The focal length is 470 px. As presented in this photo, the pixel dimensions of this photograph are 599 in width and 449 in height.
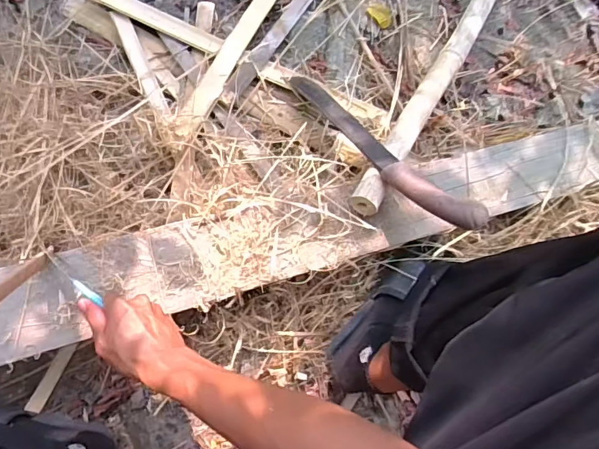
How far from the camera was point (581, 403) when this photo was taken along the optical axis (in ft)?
1.089

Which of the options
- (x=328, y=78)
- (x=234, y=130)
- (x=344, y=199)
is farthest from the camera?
(x=328, y=78)

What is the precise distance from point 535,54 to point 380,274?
1.871 ft

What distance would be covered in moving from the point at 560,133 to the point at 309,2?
48.3cm

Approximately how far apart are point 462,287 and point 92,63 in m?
0.691

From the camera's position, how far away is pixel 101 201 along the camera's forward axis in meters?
0.683

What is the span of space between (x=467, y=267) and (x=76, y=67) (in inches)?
27.58

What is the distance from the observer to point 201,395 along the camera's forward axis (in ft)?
1.294

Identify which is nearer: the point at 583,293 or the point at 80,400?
the point at 583,293

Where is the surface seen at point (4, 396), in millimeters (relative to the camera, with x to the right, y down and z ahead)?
(-420, 244, 639)

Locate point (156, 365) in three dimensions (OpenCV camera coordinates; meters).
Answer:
(-0.135, 0.130, 0.432)

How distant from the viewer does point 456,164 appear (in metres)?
0.712

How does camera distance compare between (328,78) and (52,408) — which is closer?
(52,408)

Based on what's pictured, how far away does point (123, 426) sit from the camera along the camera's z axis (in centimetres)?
66.5

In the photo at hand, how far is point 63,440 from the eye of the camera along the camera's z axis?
1.875 ft

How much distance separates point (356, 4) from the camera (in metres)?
0.869

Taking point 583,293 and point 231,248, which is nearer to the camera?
point 583,293

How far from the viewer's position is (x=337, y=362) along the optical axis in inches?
27.04

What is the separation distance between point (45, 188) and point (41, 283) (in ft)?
0.538

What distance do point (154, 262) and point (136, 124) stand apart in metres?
0.231

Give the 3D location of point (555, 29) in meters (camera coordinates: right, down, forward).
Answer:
(0.507, -0.393, 0.990)

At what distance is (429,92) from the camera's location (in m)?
0.726

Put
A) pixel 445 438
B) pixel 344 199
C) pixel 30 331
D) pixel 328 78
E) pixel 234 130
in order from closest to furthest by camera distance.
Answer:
pixel 445 438 < pixel 30 331 < pixel 344 199 < pixel 234 130 < pixel 328 78
